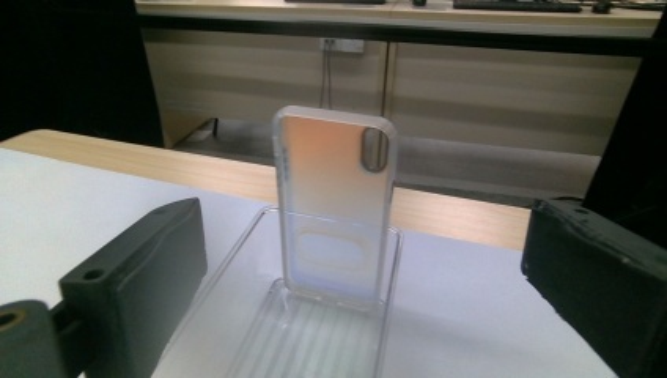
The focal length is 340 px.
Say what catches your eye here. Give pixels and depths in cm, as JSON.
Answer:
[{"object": "phone case", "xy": [335, 196], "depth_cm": 21.8}, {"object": "tray", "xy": [315, 337], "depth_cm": 23.7}]

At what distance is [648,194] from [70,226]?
1.371 metres

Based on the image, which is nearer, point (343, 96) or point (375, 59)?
point (375, 59)

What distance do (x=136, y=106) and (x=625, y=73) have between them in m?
1.723

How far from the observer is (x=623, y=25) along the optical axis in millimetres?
984

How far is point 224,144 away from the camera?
2014mm

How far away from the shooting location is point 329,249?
246 millimetres

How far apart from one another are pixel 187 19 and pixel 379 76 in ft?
2.335

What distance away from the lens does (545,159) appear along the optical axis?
180.4 cm

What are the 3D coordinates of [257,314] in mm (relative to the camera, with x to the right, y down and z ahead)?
(-56, 93, 252)

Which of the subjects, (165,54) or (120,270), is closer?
(120,270)

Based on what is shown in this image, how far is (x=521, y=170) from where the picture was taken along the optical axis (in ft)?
5.662

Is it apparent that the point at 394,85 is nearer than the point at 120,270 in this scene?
No

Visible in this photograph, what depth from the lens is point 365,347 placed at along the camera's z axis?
0.231m

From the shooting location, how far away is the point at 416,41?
92.1cm

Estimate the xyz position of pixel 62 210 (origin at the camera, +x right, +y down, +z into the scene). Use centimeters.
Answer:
(-28.5, 2.3, 35.7)

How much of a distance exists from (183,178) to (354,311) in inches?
12.19

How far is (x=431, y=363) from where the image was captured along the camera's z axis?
224mm
